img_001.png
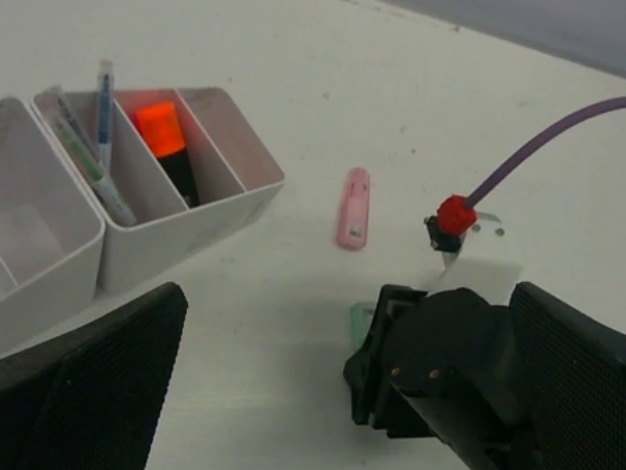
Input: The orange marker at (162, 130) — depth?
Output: about 37.9 cm
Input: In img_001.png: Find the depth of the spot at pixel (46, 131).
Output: about 30.4 cm
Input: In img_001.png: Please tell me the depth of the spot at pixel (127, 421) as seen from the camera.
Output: about 12.6 cm
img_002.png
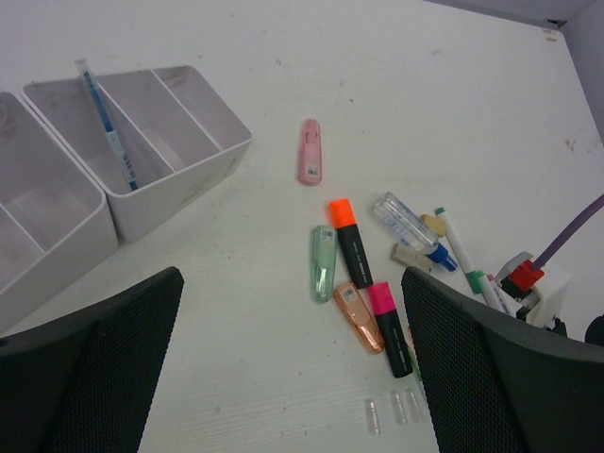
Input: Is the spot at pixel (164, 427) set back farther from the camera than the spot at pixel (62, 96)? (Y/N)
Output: Y
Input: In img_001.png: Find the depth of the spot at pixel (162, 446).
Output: about 38.8 cm
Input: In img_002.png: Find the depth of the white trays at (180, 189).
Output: about 30.9 cm
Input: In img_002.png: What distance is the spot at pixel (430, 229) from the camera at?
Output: about 45.3 cm
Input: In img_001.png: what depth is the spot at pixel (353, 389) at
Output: about 42.2 cm
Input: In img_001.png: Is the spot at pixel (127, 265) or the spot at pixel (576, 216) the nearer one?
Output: the spot at pixel (127, 265)
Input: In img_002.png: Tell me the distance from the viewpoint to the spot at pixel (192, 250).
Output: about 37.0 cm
